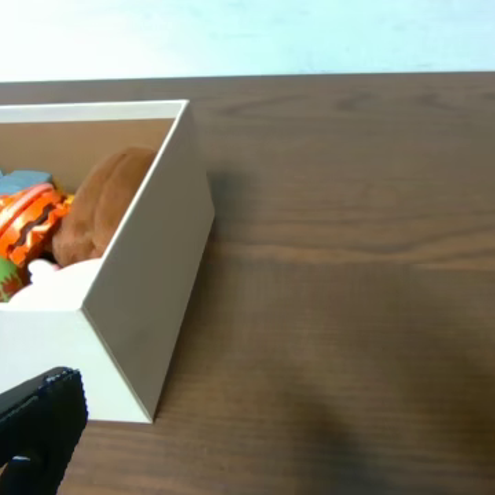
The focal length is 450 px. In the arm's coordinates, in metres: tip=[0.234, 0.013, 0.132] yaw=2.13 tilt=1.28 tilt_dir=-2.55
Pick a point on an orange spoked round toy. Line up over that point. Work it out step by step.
Orange spoked round toy: at (29, 212)
Going straight down, the gripper lands: below the picture
Gap right in the picture ≈ -0.167 m
Gap up in the picture ≈ 0.166 m
Picture right, in the arm's axes = (cos(yaw), sin(yaw)) = (cos(2.13), sin(2.13)) = (-0.531, 0.848)
Picture up, in the arm's axes = (-sin(yaw), cos(yaw)) = (-0.848, -0.531)
Move = gap right × picture right + gap up × picture up = -0.167 × (-0.531, 0.848) + 0.166 × (-0.848, -0.531) = (-0.052, -0.230) m
Goal = tip + move = (0.234, 0.013) + (-0.052, -0.230) = (0.182, -0.217) m
Distance to move = √((-0.052)² + (-0.230)²) = 0.236 m
Lined up before moving (within 0.02 m)? 0.236 ≥ 0.02, so no
